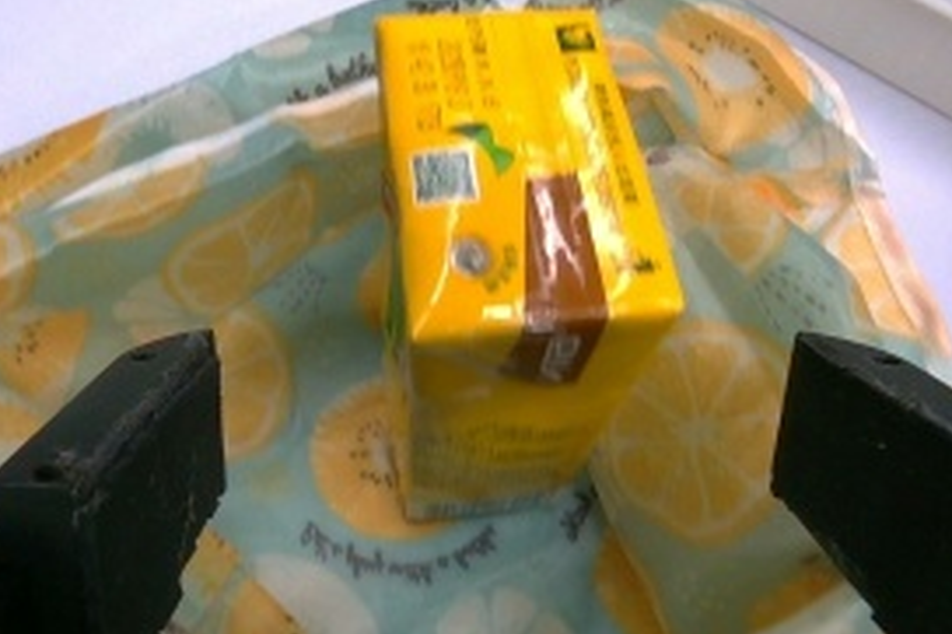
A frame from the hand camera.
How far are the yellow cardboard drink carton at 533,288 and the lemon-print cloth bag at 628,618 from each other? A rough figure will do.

~5 inches

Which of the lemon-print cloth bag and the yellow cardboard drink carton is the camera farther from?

The lemon-print cloth bag

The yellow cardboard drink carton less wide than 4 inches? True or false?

True

